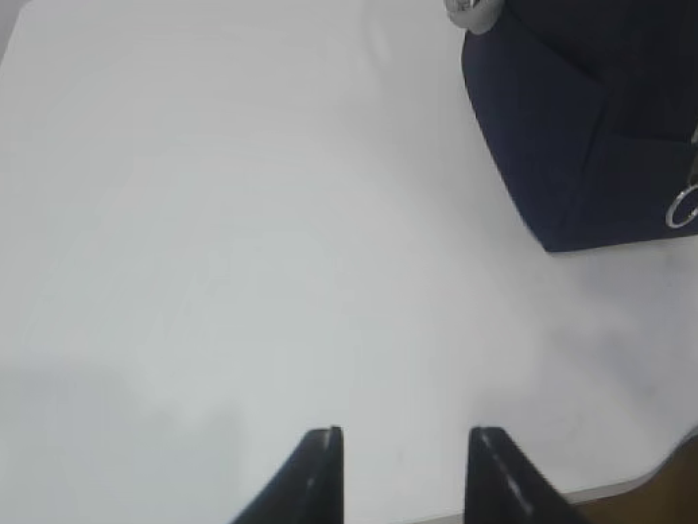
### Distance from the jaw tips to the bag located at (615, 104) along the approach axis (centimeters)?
~24.3 centimeters

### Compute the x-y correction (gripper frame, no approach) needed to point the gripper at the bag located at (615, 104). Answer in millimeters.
106 millimeters right / 48 millimeters up

